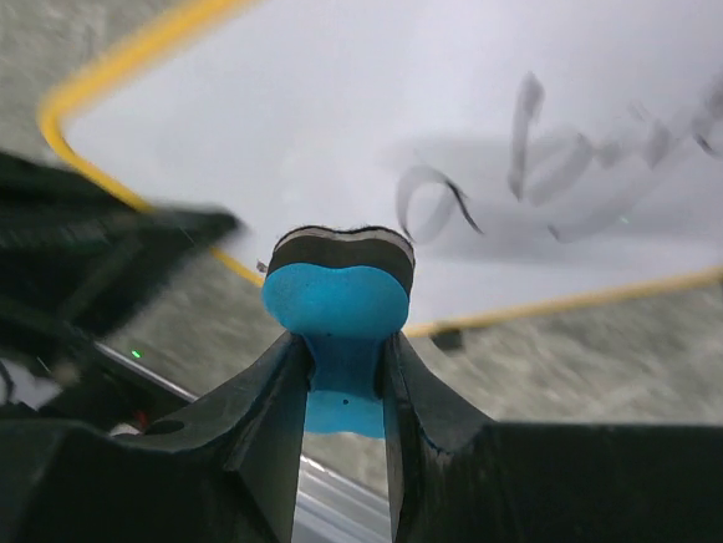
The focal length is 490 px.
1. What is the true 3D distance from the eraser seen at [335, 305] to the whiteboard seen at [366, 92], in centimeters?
About 7.1cm
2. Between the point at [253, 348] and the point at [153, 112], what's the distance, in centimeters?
About 26.8cm
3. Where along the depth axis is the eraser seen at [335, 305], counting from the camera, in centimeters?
About 11.9cm
